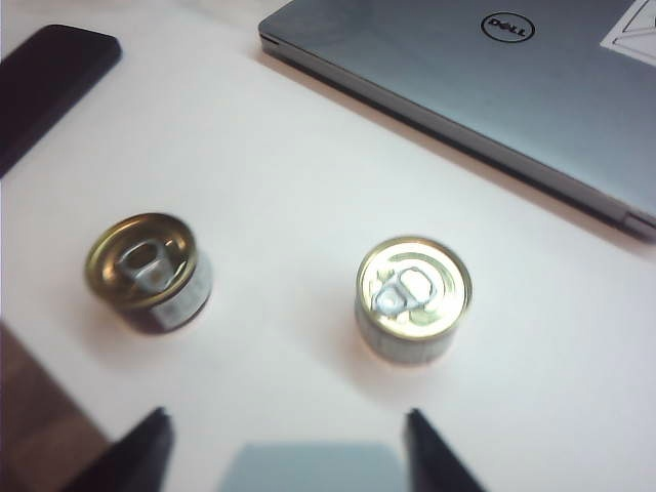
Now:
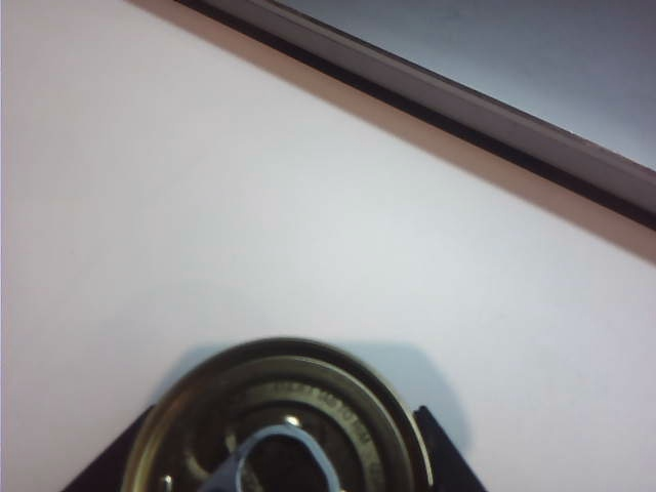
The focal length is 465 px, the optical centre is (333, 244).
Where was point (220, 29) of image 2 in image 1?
[355, 106]
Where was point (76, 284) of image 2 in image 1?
[295, 229]
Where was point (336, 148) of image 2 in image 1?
[421, 171]
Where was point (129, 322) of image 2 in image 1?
[324, 246]
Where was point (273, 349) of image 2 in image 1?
[411, 239]
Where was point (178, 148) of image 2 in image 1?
[338, 168]
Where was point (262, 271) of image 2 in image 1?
[386, 227]
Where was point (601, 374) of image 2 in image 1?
[553, 279]
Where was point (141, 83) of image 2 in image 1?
[315, 134]
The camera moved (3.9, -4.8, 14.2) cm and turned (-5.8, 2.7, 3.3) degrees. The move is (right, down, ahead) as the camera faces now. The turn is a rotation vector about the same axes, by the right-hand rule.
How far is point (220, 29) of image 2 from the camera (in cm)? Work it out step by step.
Same point in image 1: (355, 106)
Lens distortion: small
With the camera's turn undone = (355, 106) rotated by (5.8, -2.7, -3.3) degrees = (324, 53)
Shift in x = 324 - 220 = 104 px
Pixels from centre = 324 - 333 = -9 px
Depth = (focal length · move right - pixels from centre · move ahead) / shift = (465 · 3.9 - (-9) · 14.2) / 104 = (1813.5 - (-127.8)) / 104 = 1941.3 / 104 = 18.7 cm
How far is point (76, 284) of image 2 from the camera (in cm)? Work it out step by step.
Same point in image 1: (295, 229)
Lens distortion: small
With the camera's turn undone = (295, 229) rotated by (5.8, -2.7, -3.3) degrees = (270, 184)
Shift in x = 270 - 76 = 194 px
Pixels from centre = 270 - 333 = -63 px
Depth = (focal length · move right - pixels from centre · move ahead) / shift = (465 · 3.9 - (-63) · 14.2) / 194 = (1813.5 - (-894.6)) / 194 = 2708.1 / 194 = 14.0 cm
